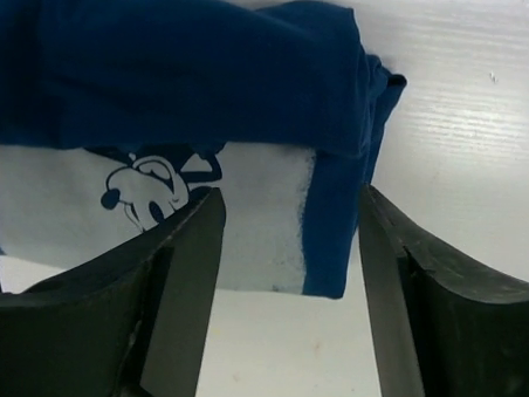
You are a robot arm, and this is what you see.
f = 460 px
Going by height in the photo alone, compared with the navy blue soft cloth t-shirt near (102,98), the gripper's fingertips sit lower.
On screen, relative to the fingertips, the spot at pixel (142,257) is lower.
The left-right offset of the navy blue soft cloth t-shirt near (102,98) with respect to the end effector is 3.5 inches to the left.
